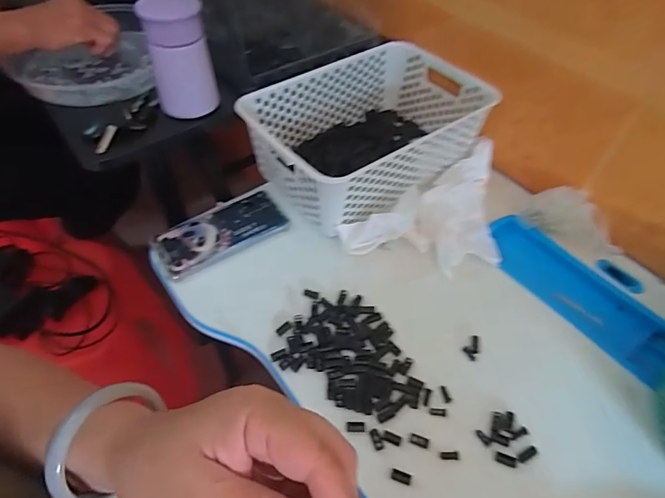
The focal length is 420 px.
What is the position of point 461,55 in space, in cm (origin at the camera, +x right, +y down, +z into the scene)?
(20.8, -31.3, 69.0)

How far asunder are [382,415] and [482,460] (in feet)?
0.317

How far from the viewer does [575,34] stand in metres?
0.493

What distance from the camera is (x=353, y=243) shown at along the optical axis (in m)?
0.532

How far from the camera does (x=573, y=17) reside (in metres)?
0.486

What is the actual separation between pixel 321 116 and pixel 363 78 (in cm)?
9.6

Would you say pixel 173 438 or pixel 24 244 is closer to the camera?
pixel 173 438

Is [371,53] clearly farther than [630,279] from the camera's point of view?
Yes

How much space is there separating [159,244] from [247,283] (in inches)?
5.01

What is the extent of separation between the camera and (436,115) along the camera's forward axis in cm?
68.7

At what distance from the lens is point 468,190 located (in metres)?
0.582

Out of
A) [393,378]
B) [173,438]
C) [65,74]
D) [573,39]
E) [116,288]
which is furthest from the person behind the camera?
[116,288]

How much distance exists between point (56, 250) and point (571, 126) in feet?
2.817

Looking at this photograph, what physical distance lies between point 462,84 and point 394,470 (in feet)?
1.727

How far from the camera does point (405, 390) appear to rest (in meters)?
0.426

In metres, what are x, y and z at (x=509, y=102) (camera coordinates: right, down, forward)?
(0.247, -0.205, 0.596)

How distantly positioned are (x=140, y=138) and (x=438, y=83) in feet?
1.458

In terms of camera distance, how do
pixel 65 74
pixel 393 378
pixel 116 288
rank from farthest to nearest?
pixel 116 288
pixel 65 74
pixel 393 378

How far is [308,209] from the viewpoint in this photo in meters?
0.543

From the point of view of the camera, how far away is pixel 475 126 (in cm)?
60.4

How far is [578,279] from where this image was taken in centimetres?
54.9

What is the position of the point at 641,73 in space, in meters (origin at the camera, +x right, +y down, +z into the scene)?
(0.330, -0.188, 0.458)
